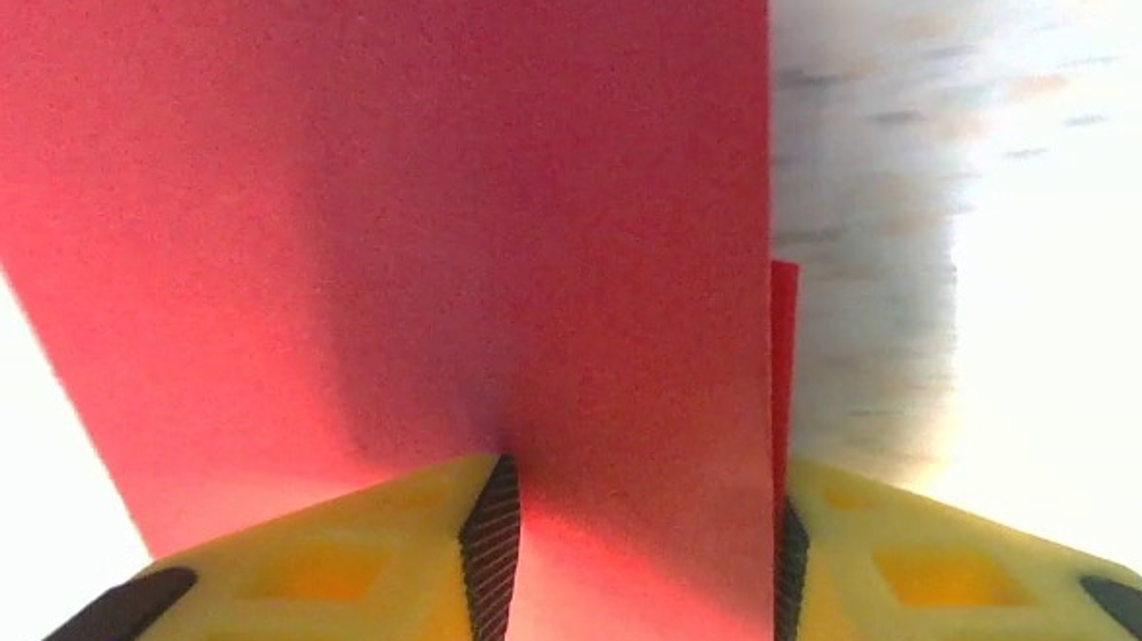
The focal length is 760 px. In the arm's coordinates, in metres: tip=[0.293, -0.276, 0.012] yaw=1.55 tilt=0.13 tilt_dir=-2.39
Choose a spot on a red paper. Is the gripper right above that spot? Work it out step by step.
Red paper: at (431, 100)
Spot straight below the gripper: (633, 491)
Offset right in the image ≈ -0.019 m
Offset up in the image ≈ 0.050 m
Image right, in the arm's axes = (cos(yaw), sin(yaw)) = (cos(1.55), sin(1.55)) = (0.021, 1.000)
Image up, in the arm's axes = (-sin(yaw), cos(yaw)) = (-1.000, 0.021)
Move = offset right × image right + offset up × image up = -0.019 × (0.021, 1.000) + 0.050 × (-1.000, 0.021) = (-0.050, -0.018) m
New position = tip + move = (0.293, -0.276) + (-0.050, -0.018) = (0.243, -0.294) m
Distance to move = √((-0.050)² + (-0.018)²) = 0.053 m
Lined up (within 0.02 m)? 0.053 ≥ 0.02, so no
